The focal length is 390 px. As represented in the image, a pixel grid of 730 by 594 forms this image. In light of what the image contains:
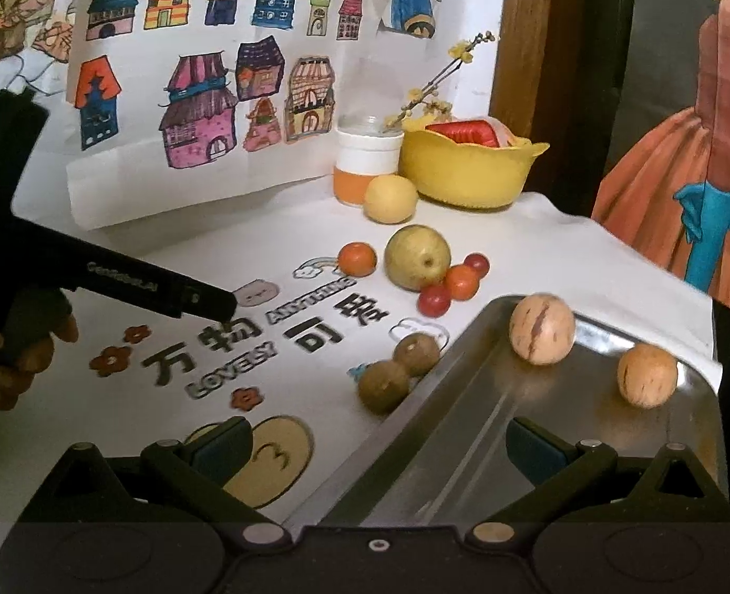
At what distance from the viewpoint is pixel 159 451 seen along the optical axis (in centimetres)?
7.8

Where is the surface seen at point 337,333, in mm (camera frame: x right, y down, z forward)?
(-19, 25, 272)

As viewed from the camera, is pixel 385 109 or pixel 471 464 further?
pixel 385 109

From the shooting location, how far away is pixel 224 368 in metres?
0.233

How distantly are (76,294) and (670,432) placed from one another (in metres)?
0.478

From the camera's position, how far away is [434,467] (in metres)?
0.182

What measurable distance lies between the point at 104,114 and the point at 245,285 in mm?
206

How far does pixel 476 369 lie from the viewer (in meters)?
0.245

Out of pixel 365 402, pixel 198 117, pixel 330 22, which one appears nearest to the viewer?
pixel 365 402

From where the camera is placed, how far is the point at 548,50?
1.612 feet

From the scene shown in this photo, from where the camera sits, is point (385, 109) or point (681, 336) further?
point (385, 109)

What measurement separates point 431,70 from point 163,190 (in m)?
0.442

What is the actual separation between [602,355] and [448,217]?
269mm

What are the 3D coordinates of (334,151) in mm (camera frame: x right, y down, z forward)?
(-40, -187, 483)

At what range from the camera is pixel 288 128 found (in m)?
0.404

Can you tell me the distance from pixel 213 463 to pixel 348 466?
0.285 ft

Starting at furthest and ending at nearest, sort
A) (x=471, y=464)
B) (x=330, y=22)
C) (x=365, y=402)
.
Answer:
(x=330, y=22) → (x=365, y=402) → (x=471, y=464)

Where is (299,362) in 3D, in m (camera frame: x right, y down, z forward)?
(-0.041, 0.041, 0.245)

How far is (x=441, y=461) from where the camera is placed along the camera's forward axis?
0.186m

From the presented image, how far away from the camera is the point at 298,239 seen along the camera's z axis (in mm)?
391

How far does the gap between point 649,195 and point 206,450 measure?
842 millimetres

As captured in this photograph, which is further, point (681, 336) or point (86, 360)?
point (681, 336)

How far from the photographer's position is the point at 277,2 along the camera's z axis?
12.41 inches
